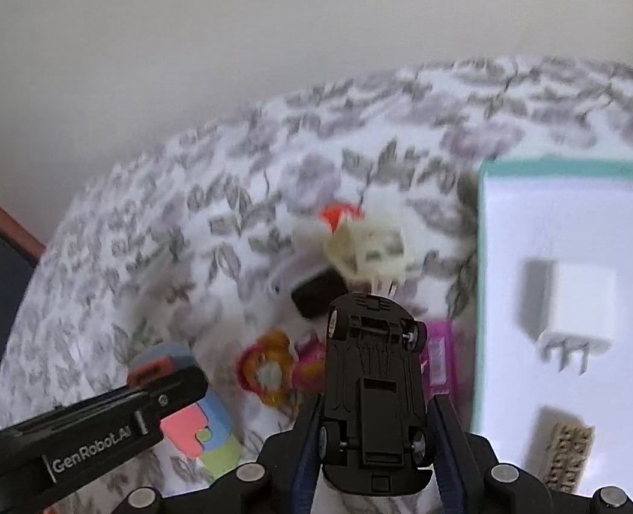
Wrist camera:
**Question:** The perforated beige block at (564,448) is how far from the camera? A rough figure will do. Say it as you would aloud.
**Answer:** one hundred twenty-eight millimetres

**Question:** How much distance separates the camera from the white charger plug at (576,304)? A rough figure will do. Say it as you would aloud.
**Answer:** one hundred fifty-two millimetres

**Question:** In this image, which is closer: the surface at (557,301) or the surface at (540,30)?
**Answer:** the surface at (557,301)

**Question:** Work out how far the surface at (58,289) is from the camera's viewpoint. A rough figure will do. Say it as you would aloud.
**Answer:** five hundred twenty-four millimetres

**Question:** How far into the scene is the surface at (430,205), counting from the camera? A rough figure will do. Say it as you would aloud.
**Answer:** two hundred sixty-four millimetres

